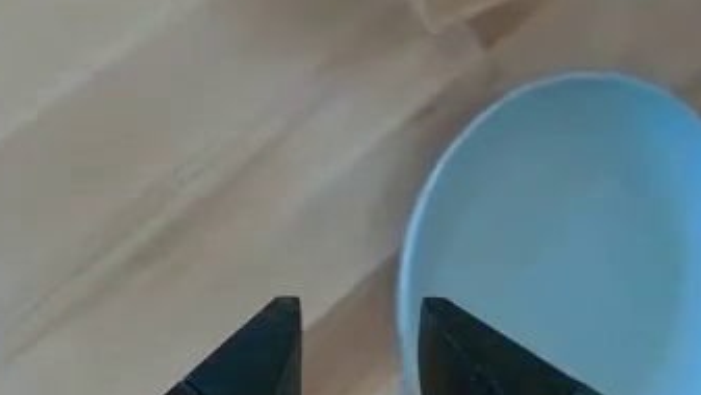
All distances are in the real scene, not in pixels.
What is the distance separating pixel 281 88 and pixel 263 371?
0.220m

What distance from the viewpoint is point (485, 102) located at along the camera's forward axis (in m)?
0.322

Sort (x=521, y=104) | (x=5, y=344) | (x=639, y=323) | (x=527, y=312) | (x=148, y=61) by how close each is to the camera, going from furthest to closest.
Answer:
(x=639, y=323) > (x=527, y=312) > (x=521, y=104) > (x=148, y=61) > (x=5, y=344)

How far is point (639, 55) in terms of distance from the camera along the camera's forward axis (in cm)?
35.6

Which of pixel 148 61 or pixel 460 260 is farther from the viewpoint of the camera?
pixel 460 260

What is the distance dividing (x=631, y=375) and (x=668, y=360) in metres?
0.023

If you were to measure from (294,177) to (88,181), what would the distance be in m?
0.084

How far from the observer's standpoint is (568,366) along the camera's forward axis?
1.095ft

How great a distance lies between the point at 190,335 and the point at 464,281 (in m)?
0.126

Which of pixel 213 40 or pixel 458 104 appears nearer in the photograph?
pixel 213 40

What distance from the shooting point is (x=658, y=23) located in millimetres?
361

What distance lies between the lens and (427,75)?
311 mm

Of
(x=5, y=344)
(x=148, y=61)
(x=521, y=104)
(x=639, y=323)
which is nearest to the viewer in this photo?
(x=5, y=344)

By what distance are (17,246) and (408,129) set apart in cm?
17.1

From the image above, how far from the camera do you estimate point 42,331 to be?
24.9cm

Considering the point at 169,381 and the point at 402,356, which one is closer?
the point at 169,381

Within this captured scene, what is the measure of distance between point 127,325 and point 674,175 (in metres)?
0.274

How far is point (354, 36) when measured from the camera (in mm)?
298

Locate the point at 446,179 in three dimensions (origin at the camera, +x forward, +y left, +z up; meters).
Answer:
(0.287, -0.040, 0.007)

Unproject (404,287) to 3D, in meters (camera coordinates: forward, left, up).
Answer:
(0.280, -0.022, -0.037)

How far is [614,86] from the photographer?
1.044 ft

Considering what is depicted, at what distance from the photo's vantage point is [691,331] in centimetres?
35.6

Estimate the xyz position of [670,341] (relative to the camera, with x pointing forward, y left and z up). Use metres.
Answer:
(0.355, -0.165, -0.075)
